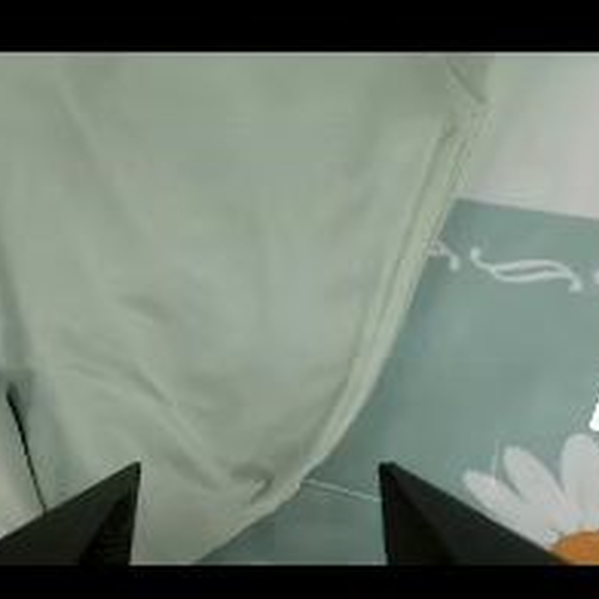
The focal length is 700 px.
est. distance the surface at column 395, row 475 to the surface at column 126, row 276 (centimetres)	14.6
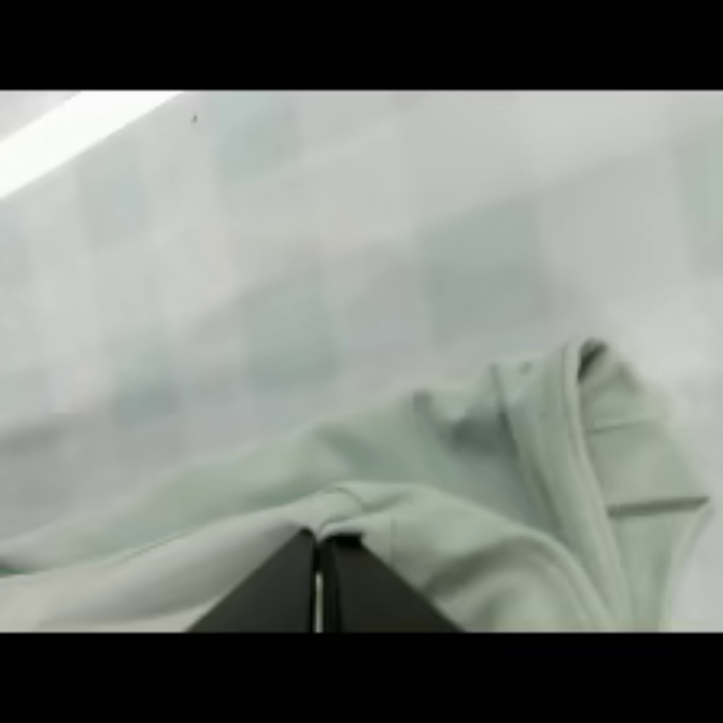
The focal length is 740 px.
est. distance the surface at column 485, row 253 to the surface at column 411, row 153 (centimetres)	4.5
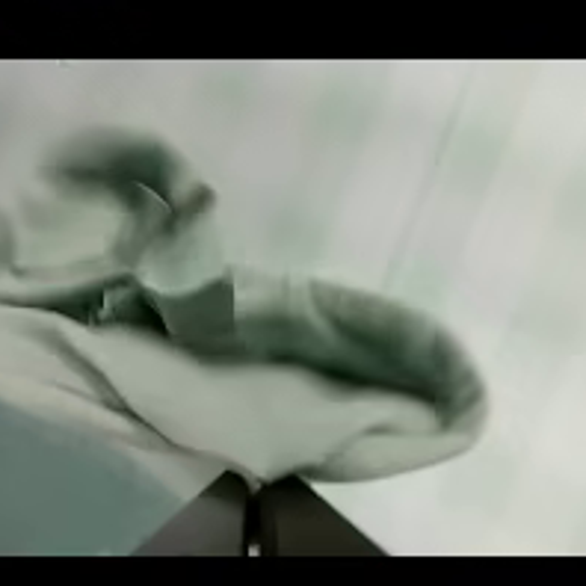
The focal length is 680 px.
est. distance the surface at column 537, row 128 to the surface at column 477, row 463 (centimetres)	20.4
